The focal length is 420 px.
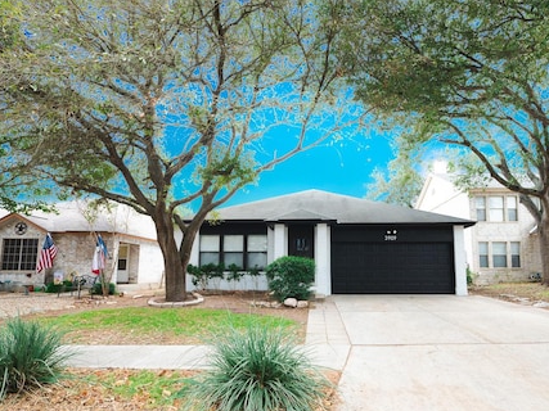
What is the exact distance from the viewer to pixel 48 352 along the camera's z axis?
4617 millimetres

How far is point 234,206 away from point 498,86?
37.4 ft

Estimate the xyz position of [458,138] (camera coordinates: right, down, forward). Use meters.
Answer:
(7.89, -2.90, 17.07)

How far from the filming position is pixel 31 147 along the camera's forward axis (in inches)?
401

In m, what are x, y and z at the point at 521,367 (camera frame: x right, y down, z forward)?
(3.05, 2.01, 4.83)

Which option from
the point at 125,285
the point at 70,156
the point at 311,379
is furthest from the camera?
the point at 125,285

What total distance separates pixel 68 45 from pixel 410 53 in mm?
7713

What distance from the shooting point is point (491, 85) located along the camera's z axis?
1021 cm

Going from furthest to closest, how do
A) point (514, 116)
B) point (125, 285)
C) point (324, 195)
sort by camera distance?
point (125, 285) > point (324, 195) > point (514, 116)

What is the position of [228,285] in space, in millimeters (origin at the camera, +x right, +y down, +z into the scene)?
(-1651, 2977, 15812)

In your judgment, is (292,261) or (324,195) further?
(324,195)

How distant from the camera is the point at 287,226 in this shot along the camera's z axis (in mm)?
15416

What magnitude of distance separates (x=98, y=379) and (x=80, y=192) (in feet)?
28.6

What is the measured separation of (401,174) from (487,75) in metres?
17.8

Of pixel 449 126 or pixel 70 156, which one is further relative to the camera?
pixel 449 126

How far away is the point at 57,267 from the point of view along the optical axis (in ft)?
65.4

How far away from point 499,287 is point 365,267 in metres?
7.67

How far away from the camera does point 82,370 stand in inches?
203

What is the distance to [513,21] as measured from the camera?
400 inches

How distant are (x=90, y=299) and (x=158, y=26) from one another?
1027 cm

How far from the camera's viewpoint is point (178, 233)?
53.1 feet

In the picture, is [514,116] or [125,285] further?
[125,285]

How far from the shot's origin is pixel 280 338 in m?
4.22
